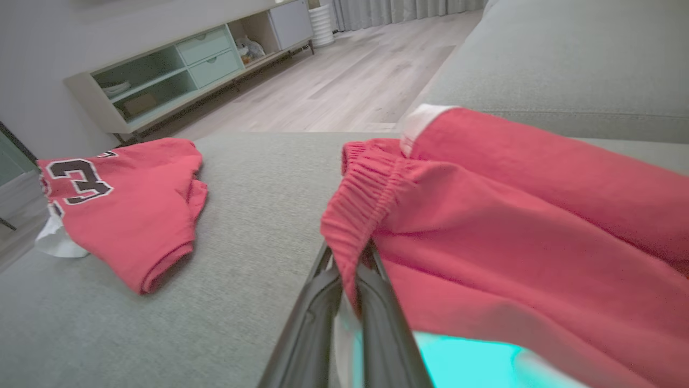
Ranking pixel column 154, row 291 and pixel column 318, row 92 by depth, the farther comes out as pixel column 318, row 92.
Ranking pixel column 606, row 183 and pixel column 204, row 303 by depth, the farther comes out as pixel column 204, row 303.
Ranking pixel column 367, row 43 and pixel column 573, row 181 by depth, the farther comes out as pixel column 367, row 43.
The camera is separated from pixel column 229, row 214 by 0.25m.
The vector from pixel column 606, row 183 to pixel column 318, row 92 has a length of 1.82m.
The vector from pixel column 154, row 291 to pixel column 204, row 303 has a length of 0.05m.
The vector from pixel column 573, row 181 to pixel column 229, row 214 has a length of 0.25m.
